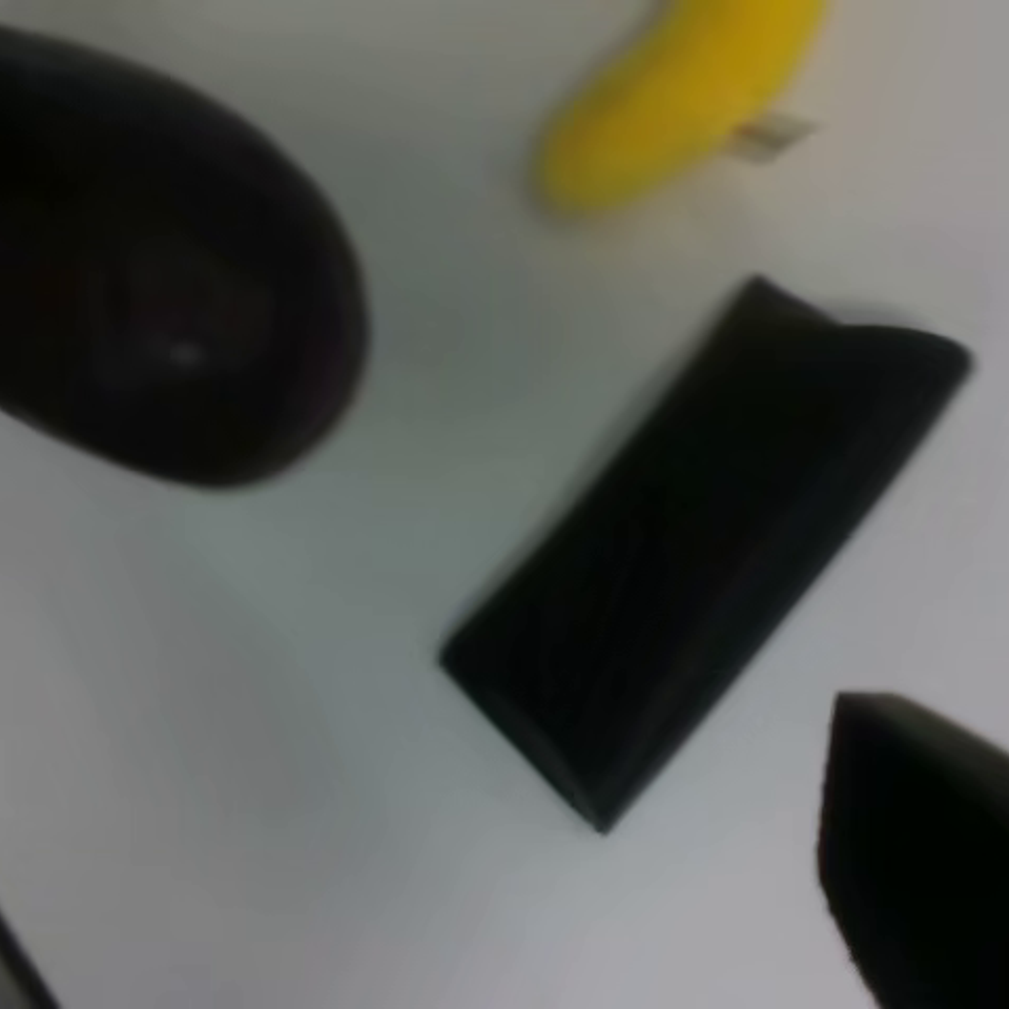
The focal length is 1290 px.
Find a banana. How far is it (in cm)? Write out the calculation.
Position in the image: (713, 62)
Edge pixels: (634, 45), (726, 140)
Size in pixels = √((726 − 634)² + (140 − 45)²) = 132 px
True size ≈ 4.2 cm
Depth = focal length × true size / size in pixels = 1290 × 4.2 / 132 = 41.0 cm
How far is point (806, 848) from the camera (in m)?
0.365
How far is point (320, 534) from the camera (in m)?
0.396
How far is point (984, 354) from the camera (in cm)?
38.7
